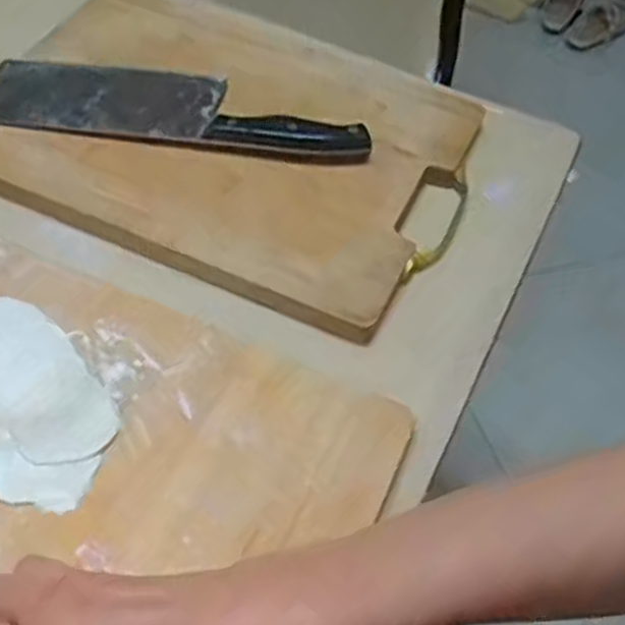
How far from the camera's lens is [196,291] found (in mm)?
540

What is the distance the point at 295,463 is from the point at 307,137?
0.26m

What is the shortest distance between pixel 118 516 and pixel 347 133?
31.9cm

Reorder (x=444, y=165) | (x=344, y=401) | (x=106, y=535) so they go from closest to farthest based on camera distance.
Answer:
(x=106, y=535), (x=344, y=401), (x=444, y=165)

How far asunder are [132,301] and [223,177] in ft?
0.40

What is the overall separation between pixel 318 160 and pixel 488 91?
6.961 feet

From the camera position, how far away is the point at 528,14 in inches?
91.82

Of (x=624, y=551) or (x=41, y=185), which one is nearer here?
(x=624, y=551)

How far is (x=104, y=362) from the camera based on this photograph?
0.47m

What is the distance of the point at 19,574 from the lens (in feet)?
1.14

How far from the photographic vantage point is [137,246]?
54.8 cm

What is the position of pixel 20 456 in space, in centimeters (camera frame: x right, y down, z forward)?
(-15.8, 7.8, 42.4)

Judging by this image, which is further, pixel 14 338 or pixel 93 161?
pixel 93 161

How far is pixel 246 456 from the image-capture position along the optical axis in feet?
1.45

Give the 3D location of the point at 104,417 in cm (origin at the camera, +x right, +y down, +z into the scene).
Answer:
(-11.8, 6.0, 44.7)

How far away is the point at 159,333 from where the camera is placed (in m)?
0.49

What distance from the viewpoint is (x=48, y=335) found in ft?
1.53

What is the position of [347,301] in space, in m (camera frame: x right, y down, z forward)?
(0.022, -0.007, 0.517)

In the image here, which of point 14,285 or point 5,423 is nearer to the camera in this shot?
point 5,423

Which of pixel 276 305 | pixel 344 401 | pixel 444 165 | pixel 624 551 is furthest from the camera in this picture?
pixel 444 165

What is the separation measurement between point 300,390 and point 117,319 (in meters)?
0.12

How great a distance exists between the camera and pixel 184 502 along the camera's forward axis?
1.403 feet

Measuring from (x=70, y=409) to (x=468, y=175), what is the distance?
348 mm
